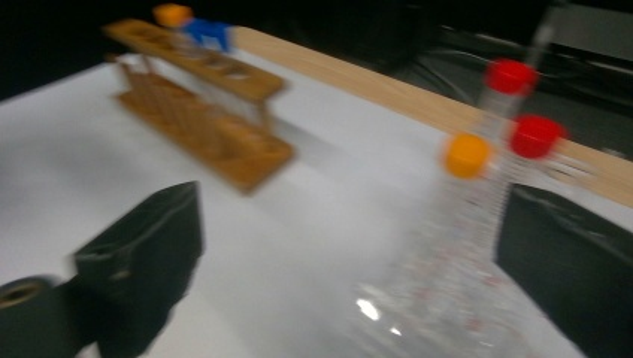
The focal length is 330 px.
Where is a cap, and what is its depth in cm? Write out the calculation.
Location: (536, 133)
Edge pixels: (531, 157), (543, 117)
Span in pixels = √((543 − 531)² + (157 − 117)²) = 42 px
True span ≈ 1.9 cm
Distance = focal length × true span ÷ span in pixels = 330 × 1.9 ÷ 42 = 14.9 cm
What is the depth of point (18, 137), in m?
0.362
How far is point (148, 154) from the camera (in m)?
0.336
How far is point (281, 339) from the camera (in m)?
0.205
